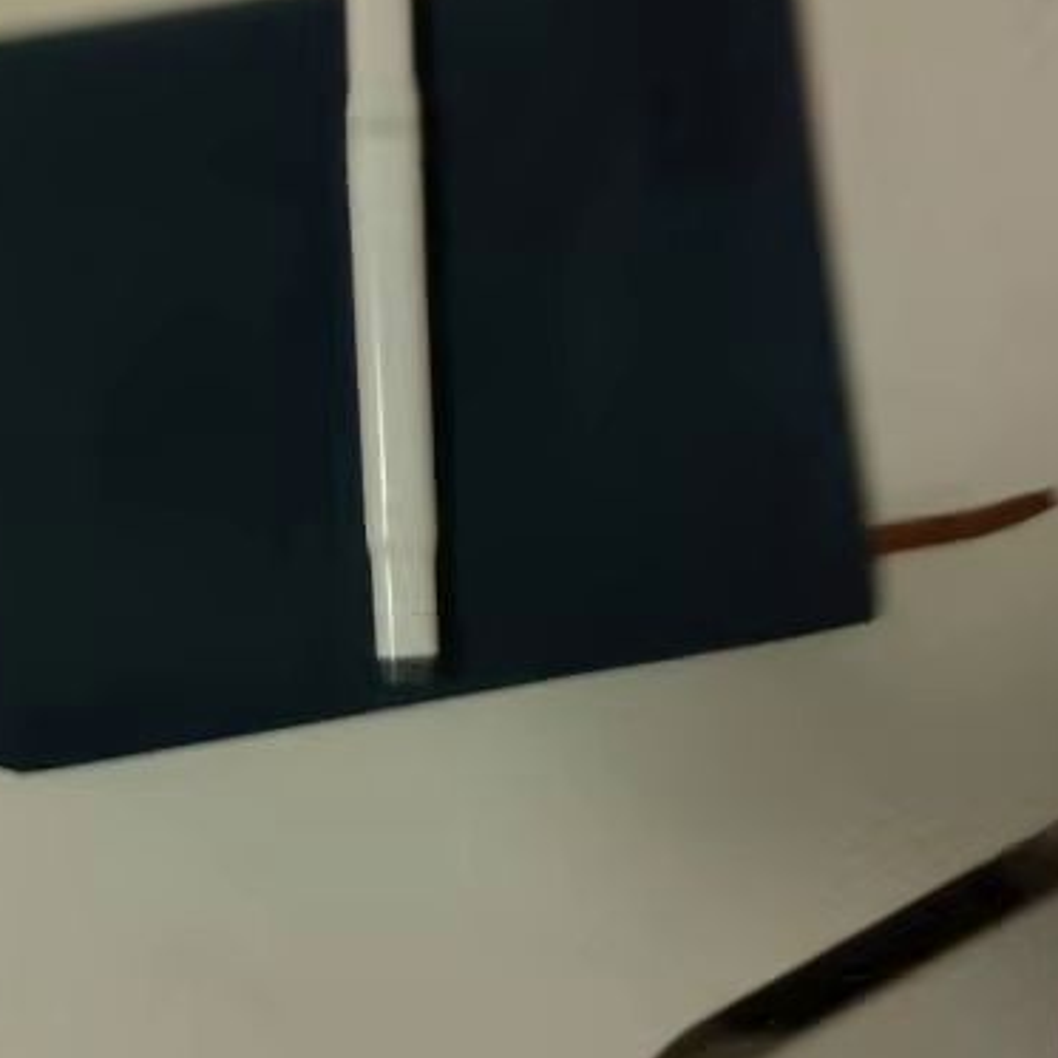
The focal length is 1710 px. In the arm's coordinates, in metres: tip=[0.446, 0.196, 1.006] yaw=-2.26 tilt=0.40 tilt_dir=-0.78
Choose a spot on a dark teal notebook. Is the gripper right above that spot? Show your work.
Dark teal notebook: at (95, 242)
Going straight down, the gripper lands at: (261, 703)
Error right in the picture ≈ -0.035 m
Error up in the picture ≈ 0.102 m
Picture right, in the arm's axes = (cos(yaw), sin(yaw)) = (cos(-2.26), sin(-2.26)) = (-0.636, -0.772)
Picture up, in the arm's axes = (-sin(yaw), cos(yaw)) = (0.772, -0.636)
Move = error right × picture right + error up × picture up = -0.035 × (-0.636, -0.772) + 0.102 × (0.772, -0.636) = (0.101, -0.038) m
New position = tip + move = (0.446, 0.196) + (0.101, -0.038) = (0.547, 0.158) m
Length of the move = √(0.101² + (-0.038)²) = 0.108 m
Lined up (within 0.02 m)? 0.108 ≥ 0.02, so no
